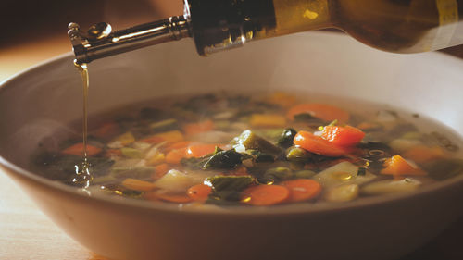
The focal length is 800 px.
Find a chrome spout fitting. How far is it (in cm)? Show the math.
Pixel: (124, 38)
Edge pixels: (72, 45), (189, 27)
Apparent size = √((189 - 72)² + (45 - 27)²) = 118 px
True size ≈ 4.7 cm
Distance from the camera = focal length × true size / apparent size = 800 × 4.7 / 118 = 31.9 cm
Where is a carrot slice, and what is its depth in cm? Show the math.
Pixel: (319, 112)
Edge pixels: (289, 109), (349, 115)
Apparent size = √((349 - 289)² + (115 - 109)²) = 60 px
True size ≈ 3.2 cm
Distance from the camera = focal length × true size / apparent size = 800 × 3.2 / 60 = 42.7 cm
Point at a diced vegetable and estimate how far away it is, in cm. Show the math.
Pixel: (342, 175)
Edge pixels: (313, 177), (374, 175)
Apparent size = √((374 - 313)² + (177 - 175)²) = 61 px
True size ≈ 2.5 cm
Distance from the camera = focal length × true size / apparent size = 800 × 2.5 / 61 = 32.8 cm
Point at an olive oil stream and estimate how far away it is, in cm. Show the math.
Pixel: (85, 165)
Edge pixels: (83, 187), (84, 63)
Apparent size = √((84 - 83)² + (187 - 63)²) = 124 px
True size ≈ 5.4 cm
Distance from the camera = focal length × true size / apparent size = 800 × 5.4 / 124 = 34.8 cm
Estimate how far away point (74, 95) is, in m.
0.42
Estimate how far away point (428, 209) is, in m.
0.26
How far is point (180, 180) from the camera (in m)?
0.33
